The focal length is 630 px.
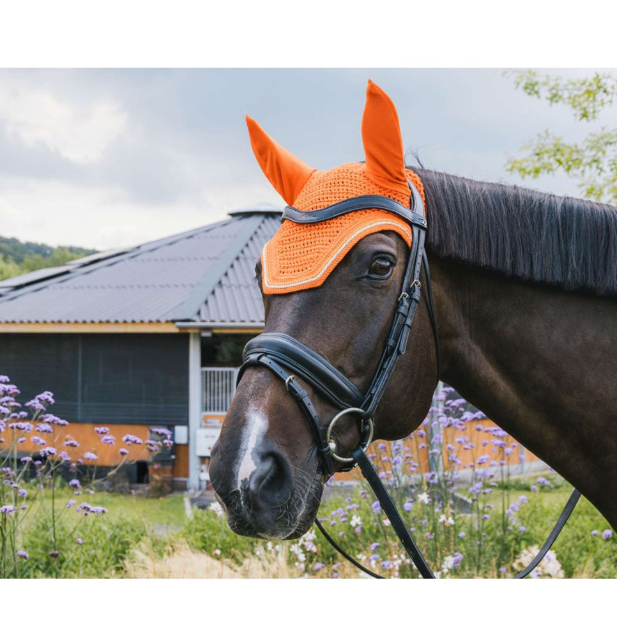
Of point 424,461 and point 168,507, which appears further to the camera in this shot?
point 168,507

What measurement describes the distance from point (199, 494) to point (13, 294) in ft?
21.9

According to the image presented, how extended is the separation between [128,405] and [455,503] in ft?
25.8

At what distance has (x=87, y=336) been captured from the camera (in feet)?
39.5

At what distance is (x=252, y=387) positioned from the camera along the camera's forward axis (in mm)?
1521

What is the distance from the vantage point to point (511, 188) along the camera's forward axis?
1.95 metres

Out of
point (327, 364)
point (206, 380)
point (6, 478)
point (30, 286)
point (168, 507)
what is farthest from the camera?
point (30, 286)

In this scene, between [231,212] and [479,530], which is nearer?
[479,530]

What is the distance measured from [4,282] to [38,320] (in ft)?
14.8

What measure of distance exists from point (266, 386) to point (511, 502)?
25.2 ft

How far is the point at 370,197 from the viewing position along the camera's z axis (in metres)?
1.72

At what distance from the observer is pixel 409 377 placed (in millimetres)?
1739

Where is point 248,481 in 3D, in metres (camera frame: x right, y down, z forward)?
(-0.14, 0.39, 1.41)

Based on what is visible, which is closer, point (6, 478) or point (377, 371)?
point (377, 371)

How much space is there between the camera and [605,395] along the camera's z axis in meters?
1.85

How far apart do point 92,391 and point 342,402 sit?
1114 centimetres

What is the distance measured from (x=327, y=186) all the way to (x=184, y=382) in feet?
33.3

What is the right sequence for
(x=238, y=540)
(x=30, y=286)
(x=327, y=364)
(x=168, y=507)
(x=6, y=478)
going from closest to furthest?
(x=327, y=364) → (x=6, y=478) → (x=238, y=540) → (x=168, y=507) → (x=30, y=286)

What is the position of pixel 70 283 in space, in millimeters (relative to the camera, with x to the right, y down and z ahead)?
(-5332, -566, 14008)

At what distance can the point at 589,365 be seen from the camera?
1858mm

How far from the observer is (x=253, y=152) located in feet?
7.01

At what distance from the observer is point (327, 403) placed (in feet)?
5.23

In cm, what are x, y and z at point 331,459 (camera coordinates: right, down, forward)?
(6, 38, 159)
